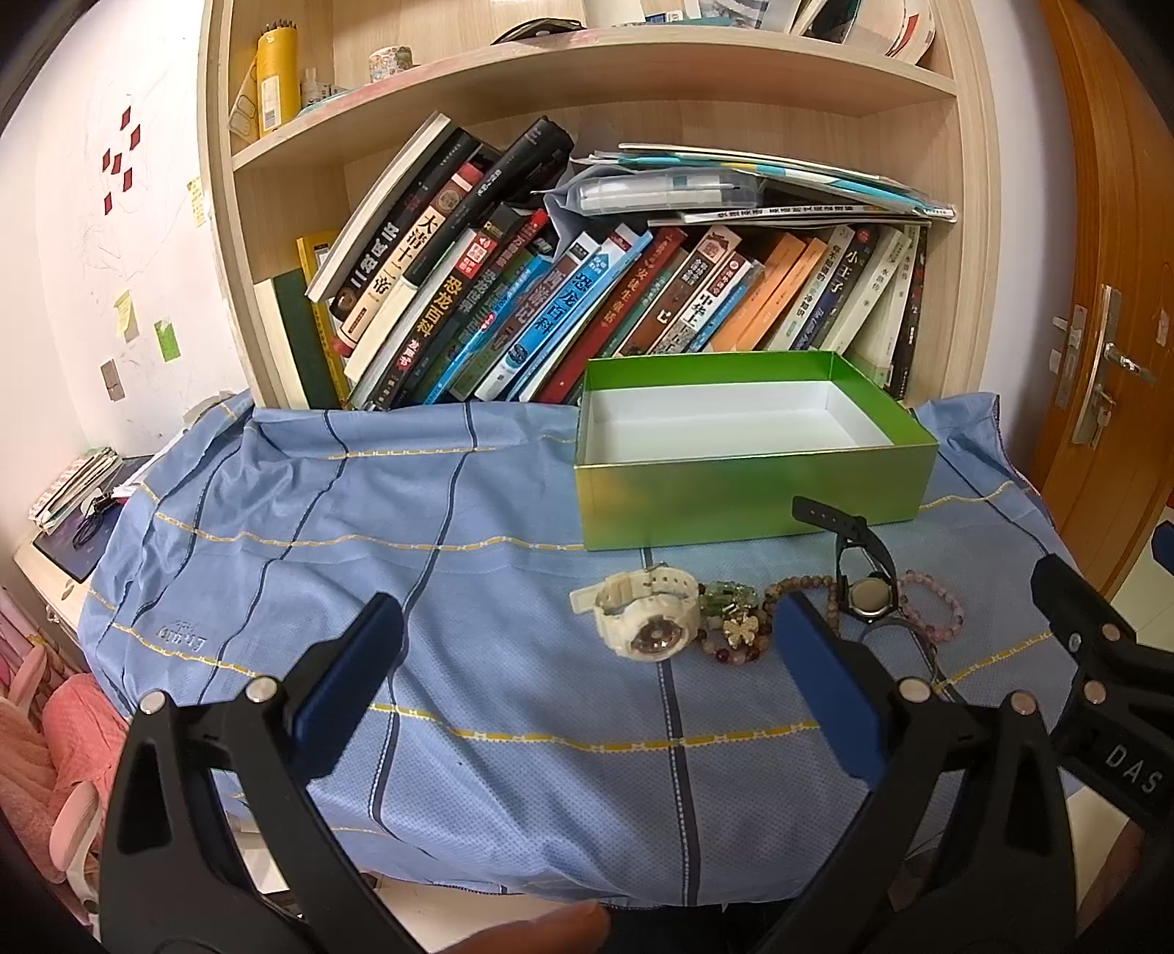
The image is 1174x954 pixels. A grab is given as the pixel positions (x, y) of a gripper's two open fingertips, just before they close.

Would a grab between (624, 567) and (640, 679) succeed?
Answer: Yes

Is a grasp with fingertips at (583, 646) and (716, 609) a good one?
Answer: Yes

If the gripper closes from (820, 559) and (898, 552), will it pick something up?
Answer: No

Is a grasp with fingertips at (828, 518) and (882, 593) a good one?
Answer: Yes

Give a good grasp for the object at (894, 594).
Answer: [[773, 542], [897, 543]]

